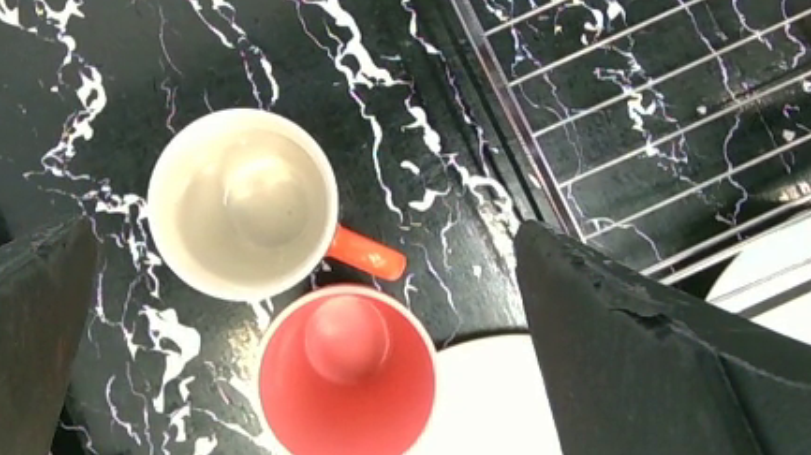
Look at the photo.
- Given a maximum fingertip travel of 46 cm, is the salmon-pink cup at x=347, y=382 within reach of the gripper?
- yes
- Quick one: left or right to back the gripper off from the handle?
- left
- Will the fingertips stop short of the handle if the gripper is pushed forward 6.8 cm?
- yes
